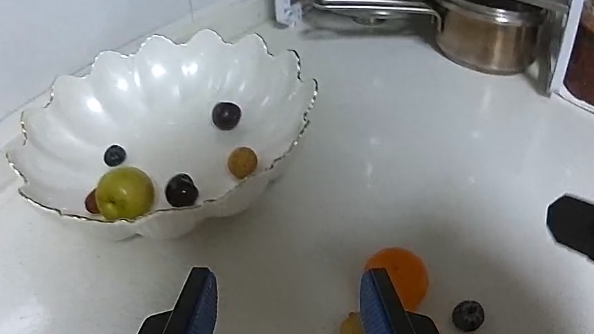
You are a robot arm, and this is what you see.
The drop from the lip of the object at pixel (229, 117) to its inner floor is 59 mm.
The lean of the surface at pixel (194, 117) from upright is 85°.
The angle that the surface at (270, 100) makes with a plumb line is 44°.
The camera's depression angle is 42°.
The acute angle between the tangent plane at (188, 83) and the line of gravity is 46°.
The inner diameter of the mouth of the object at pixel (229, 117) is 262 mm.
